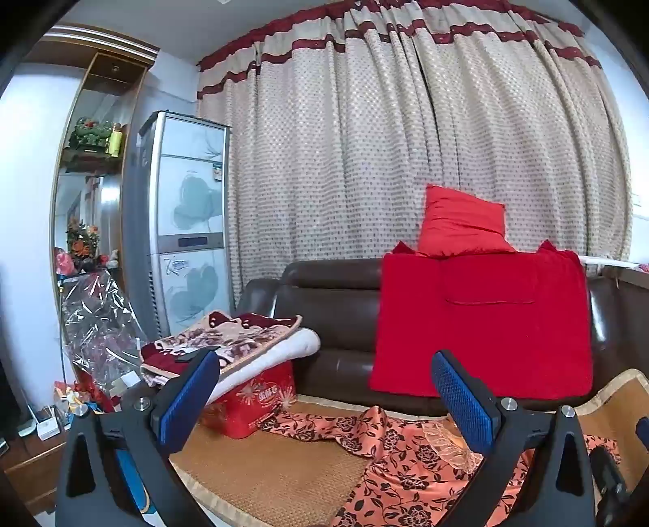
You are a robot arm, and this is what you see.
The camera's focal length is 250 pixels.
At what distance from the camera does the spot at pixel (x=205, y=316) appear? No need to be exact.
112 cm
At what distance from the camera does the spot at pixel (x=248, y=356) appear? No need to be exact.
55 cm
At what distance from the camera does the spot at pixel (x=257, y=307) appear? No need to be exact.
120 cm
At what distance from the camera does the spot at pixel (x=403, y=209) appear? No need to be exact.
106 cm
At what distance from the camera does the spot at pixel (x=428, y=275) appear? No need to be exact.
84 cm
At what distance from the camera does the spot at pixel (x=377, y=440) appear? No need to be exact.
51 cm
